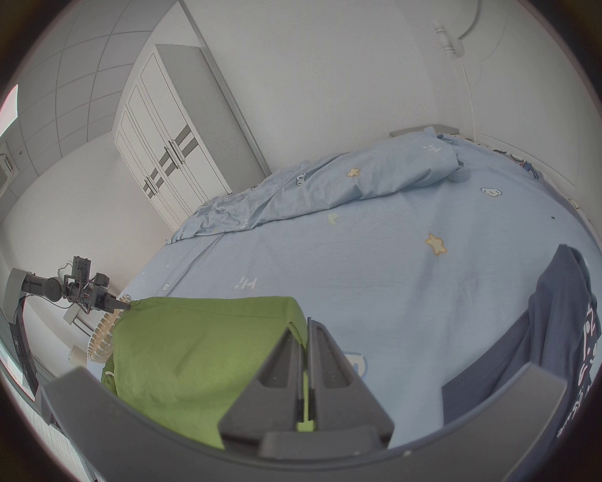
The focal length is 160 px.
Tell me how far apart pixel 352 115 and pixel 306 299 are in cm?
134.9

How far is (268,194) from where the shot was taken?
547 millimetres

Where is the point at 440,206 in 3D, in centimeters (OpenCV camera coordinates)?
(26.7, -6.6, 24.5)

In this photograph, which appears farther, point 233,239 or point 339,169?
point 233,239

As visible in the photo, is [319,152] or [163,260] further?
[319,152]

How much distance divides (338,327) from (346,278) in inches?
2.86

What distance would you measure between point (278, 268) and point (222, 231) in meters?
0.404

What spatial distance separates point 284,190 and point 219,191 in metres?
1.008

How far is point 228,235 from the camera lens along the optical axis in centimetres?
55.5

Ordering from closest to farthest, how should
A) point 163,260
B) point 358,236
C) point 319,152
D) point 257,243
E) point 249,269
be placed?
point 358,236, point 249,269, point 257,243, point 163,260, point 319,152

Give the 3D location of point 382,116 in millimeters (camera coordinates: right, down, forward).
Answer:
(606, -921, 934)

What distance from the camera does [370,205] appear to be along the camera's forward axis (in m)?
0.343

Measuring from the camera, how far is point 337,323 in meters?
0.178

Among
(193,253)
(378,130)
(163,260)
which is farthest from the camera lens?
(378,130)

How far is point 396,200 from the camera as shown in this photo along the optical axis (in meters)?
0.318

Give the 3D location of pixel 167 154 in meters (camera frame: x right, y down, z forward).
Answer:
(-1.214, -0.793, 1.112)

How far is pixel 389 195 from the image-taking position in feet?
1.128

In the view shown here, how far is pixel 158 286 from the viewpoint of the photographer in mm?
485

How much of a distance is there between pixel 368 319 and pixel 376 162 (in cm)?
36.9

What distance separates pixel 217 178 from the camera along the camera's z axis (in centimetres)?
115.8

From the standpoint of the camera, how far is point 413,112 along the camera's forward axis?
0.824 m

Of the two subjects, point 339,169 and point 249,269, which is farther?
point 339,169

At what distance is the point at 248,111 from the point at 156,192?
4.699 ft
